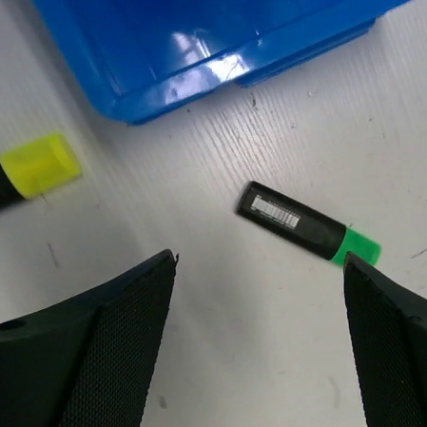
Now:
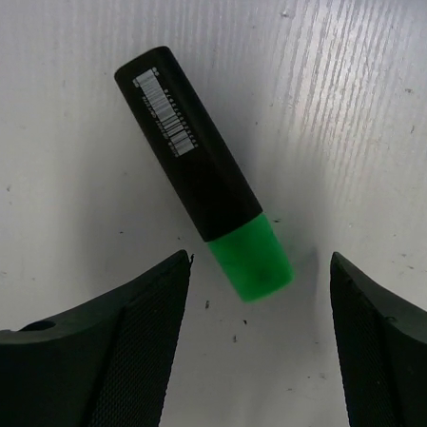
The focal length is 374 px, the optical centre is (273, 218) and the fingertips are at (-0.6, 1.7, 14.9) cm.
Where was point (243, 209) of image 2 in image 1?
[339, 231]
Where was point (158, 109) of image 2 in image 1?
[271, 213]
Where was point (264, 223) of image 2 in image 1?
[351, 231]
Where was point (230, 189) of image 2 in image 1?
[328, 227]
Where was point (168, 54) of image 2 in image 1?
[258, 184]
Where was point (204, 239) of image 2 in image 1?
[328, 259]
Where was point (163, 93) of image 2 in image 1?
[268, 204]
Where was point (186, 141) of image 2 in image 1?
[293, 218]
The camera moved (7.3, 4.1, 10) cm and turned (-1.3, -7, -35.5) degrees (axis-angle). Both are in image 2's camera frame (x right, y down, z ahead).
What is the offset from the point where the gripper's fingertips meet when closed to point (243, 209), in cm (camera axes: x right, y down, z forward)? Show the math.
In image 1: (339, 231)
Lens distortion: small
With the camera's turn undone = (339, 231) rotated by (1.3, 7, 35.5) degrees = (366, 274)
Shift in x = 366 - 243 = 123 px
Pixels from centre = 366 - 273 = 93 px
Depth = (focal length * move right - pixels from centre * move ahead) / shift = (374 * 7.3 - 93 * 10) / 123 = (2730.2 - 930) / 123 = 1800.2 / 123 = 14.6 cm
Right of the camera = (x - centre x) * depth / focal length = (243 - 273) * 14.6 / 374 = -1.2 cm
Down from the camera = (y - centre y) * depth / focal length = (209 - 218) * 14.6 / 374 = -0.4 cm
From the fingertips = (right, down, depth) - fingertips = (-1.2, -0.4, 14.6) - (-0.6, 1.7, 14.9) = (-0.6, -2.1, -0.3) cm
Between the fingers? maybe
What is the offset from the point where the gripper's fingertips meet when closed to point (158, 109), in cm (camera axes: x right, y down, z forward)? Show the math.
In image 1: (271, 213)
Lens distortion: small
With the camera's turn undone = (271, 213) rotated by (1.3, 7, 35.5) degrees = (320, 219)
Shift in x = 320 - 158 = 162 px
Pixels from centre = 320 - 273 = 47 px
Depth = (focal length * move right - pixels from centre * move ahead) / shift = (374 * 7.3 - 47 * 10) / 162 = (2730.2 - 470) / 162 = 2260.2 / 162 = 14.0 cm
Right of the camera = (x - centre x) * depth / focal length = (158 - 273) * 14.0 / 374 = -4.3 cm
Down from the camera = (y - centre y) * depth / focal length = (109 - 218) * 14.0 / 374 = -4.1 cm
From the fingertips = (right, down, depth) - fingertips = (-4.3, -4.1, 14.0) - (-0.6, 1.7, 14.9) = (-3.7, -5.8, -0.9) cm
Between the fingers? no
